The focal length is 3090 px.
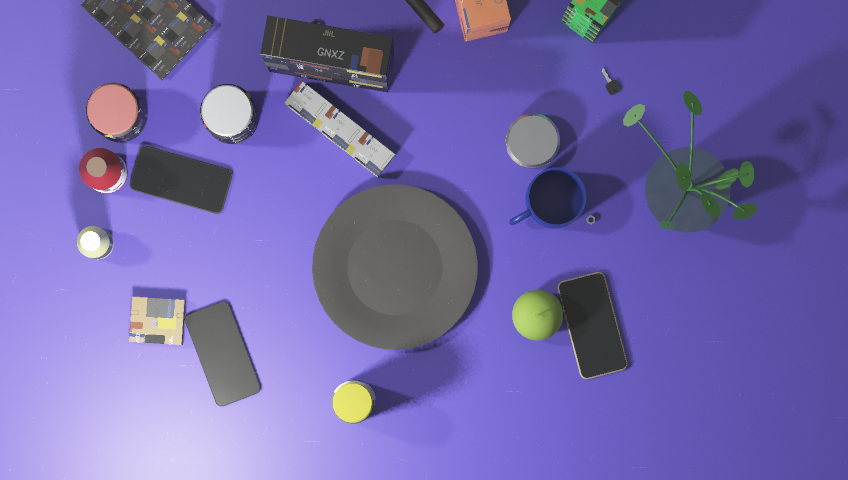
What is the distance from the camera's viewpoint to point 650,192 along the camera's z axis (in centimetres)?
474.6

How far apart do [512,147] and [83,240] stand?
2.239 feet

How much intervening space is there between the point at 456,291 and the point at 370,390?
0.772 feet

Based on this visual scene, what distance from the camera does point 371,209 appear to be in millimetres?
4851

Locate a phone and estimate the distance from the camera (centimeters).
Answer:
(592,325), 484.9 centimeters

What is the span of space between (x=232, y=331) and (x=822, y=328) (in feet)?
3.040

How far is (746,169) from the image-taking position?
4648 mm

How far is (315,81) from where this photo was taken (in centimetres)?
486.9

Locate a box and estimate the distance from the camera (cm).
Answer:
[157,320], 482.8 cm

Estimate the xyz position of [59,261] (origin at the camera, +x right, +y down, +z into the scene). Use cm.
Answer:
(-57.3, 3.4, 485.8)

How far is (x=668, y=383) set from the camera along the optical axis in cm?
485.5

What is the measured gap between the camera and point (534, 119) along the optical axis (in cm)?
483.3

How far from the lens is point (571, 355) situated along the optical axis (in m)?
4.856

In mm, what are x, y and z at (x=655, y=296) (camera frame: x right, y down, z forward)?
(364, 89, 4859)

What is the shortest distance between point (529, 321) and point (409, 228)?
0.246 meters

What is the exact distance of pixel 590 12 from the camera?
4.653 m
